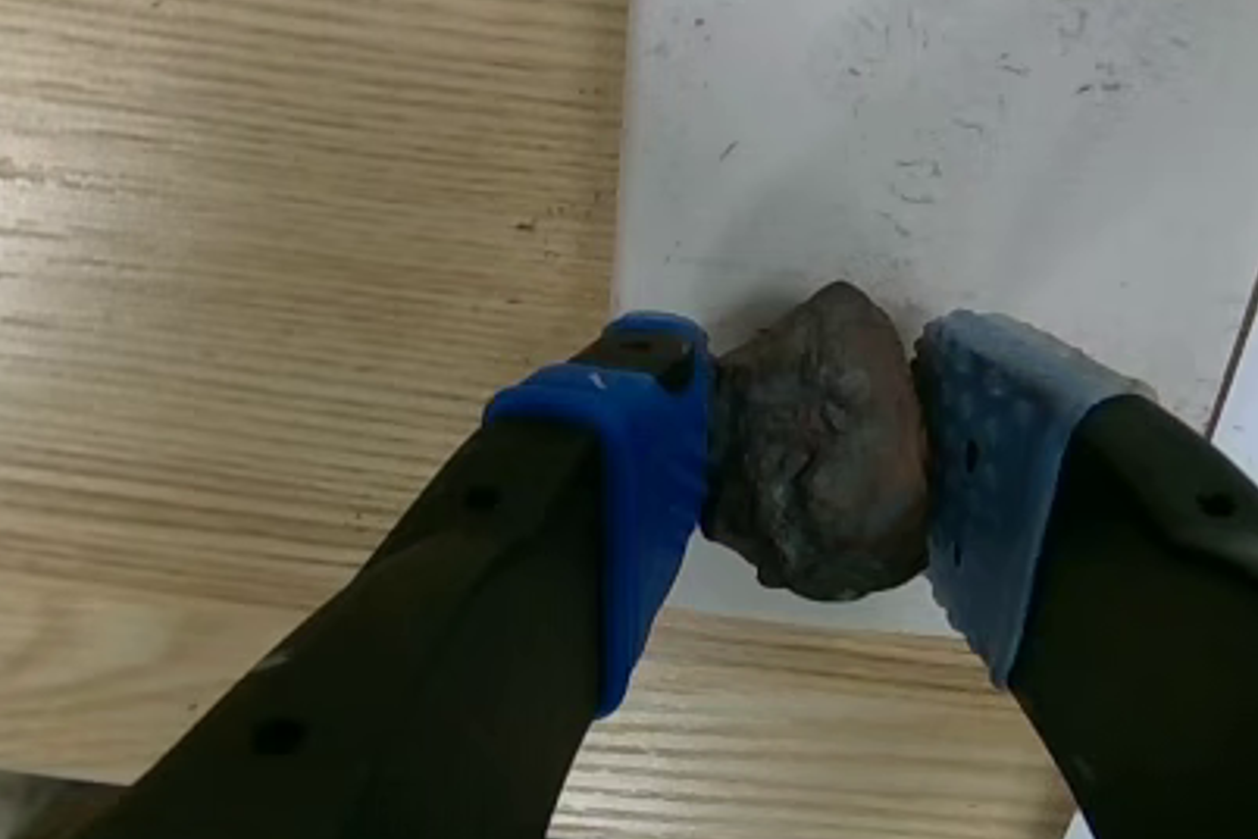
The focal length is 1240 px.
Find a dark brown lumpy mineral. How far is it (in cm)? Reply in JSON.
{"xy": [815, 430], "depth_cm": 12.7}
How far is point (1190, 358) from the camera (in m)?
0.122
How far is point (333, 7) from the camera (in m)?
0.115
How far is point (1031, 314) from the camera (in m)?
0.118
